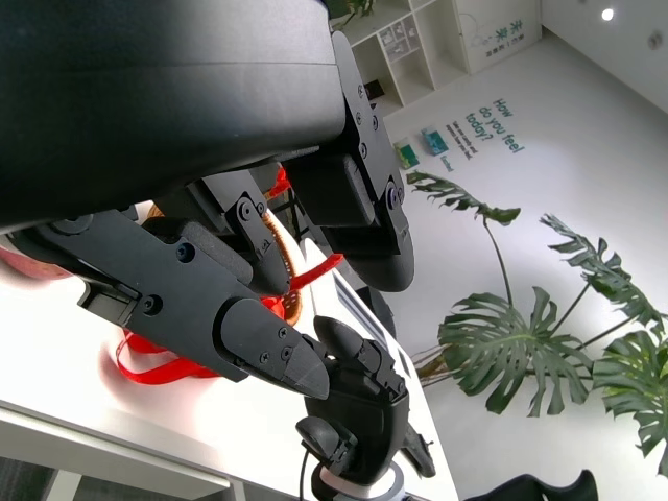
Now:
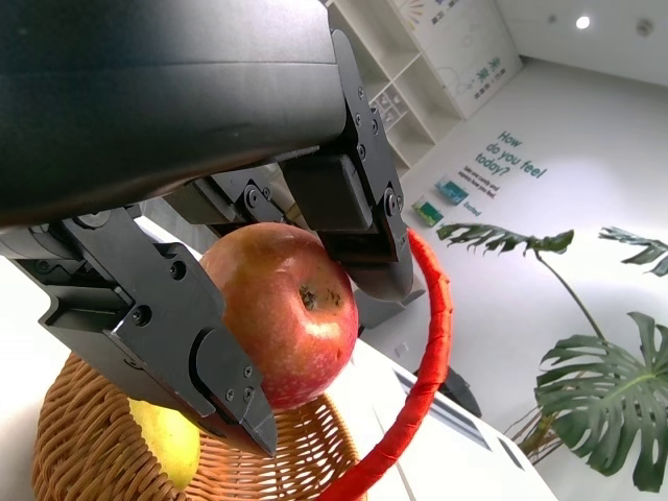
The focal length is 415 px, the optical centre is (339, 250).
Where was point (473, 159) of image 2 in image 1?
[464, 116]
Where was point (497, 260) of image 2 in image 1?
[450, 216]
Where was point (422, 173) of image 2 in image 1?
[412, 116]
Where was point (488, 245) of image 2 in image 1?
[446, 201]
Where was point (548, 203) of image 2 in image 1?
[514, 178]
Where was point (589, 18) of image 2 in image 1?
[614, 12]
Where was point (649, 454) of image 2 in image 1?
[504, 388]
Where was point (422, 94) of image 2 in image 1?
[437, 35]
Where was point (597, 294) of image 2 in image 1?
[523, 269]
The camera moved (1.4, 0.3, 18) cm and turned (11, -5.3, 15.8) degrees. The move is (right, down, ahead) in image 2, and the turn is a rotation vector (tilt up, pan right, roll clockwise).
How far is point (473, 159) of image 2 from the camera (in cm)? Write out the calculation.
In image 1: (464, 116)
Lens distortion: small
With the camera's turn undone = (464, 116) rotated by (-11, 5.3, -15.8) degrees = (469, 163)
Disparity in x = 469 - 473 = -4 px, too small to triangulate
Depth by eye ≈ 366.8 cm
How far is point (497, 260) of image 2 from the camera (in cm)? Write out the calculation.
In image 1: (450, 216)
Lens distortion: small
With the camera's turn undone = (450, 216) rotated by (-11, 5.3, -15.8) degrees = (488, 260)
Disparity in x = 488 - 497 = -9 px, too small to triangulate
Depth by eye ≈ 303.2 cm
